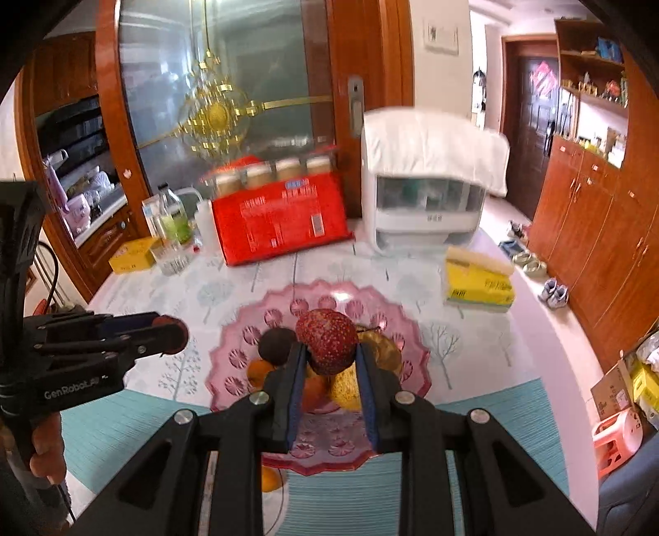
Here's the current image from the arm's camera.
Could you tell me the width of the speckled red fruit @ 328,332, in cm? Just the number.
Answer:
2.4
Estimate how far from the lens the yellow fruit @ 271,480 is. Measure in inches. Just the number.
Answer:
8.5
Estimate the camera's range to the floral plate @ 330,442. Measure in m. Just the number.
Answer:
0.245
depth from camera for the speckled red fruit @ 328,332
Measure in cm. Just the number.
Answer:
11.7
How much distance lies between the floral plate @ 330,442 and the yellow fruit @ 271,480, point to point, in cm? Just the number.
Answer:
8.6
